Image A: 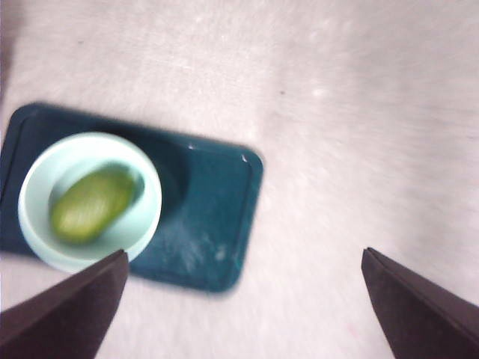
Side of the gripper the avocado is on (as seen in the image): left
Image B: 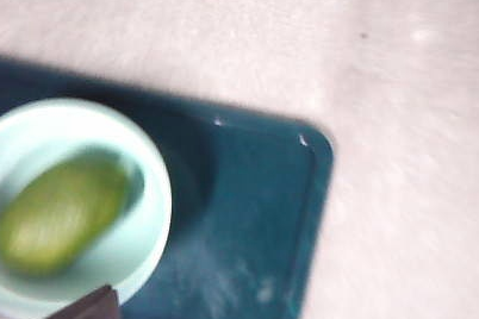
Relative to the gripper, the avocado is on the left.
